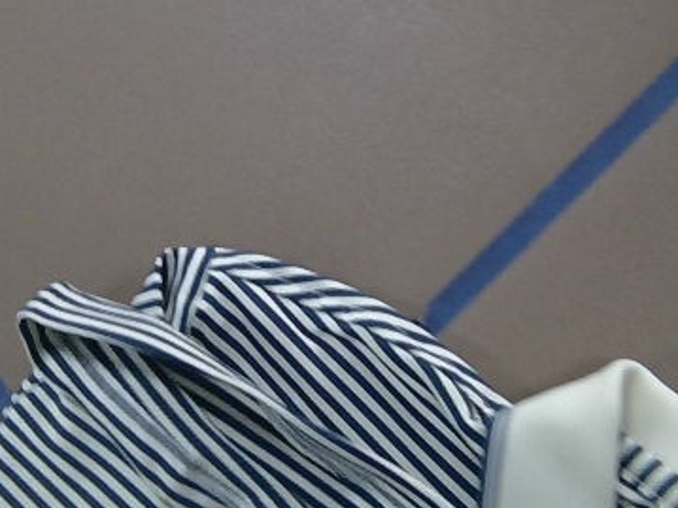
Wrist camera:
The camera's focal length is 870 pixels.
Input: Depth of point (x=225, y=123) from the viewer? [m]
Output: 0.321 meters.
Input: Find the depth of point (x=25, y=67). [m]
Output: 0.346 meters.
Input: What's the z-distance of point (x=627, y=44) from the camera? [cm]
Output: 29.4 centimeters.
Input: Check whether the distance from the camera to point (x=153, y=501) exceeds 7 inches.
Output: Yes.
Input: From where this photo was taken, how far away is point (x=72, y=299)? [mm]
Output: 301 millimeters.
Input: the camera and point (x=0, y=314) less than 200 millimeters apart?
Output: No.
